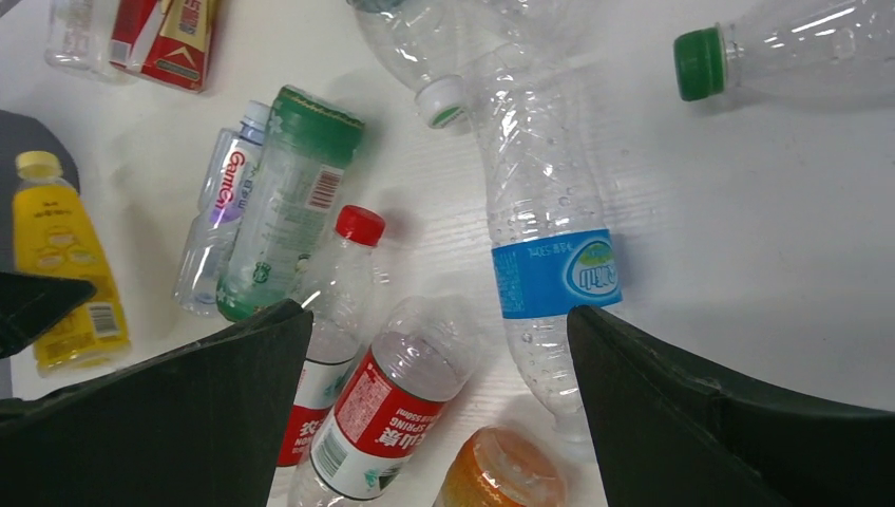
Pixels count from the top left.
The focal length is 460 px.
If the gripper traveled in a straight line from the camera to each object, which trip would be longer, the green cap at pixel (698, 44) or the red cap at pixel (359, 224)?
the red cap
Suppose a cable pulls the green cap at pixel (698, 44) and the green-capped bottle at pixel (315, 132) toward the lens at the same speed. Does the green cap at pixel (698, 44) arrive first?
yes
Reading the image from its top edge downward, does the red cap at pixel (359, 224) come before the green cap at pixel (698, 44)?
no
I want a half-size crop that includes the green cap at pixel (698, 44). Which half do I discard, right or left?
left
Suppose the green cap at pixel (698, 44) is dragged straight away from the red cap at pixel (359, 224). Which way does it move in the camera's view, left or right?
right
